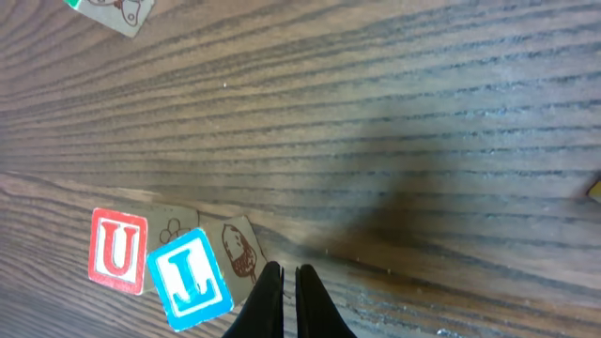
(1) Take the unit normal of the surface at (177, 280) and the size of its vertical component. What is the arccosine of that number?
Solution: ~1°
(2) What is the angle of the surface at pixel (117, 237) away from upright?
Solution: ~90°
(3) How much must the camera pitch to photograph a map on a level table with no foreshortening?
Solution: ~20°
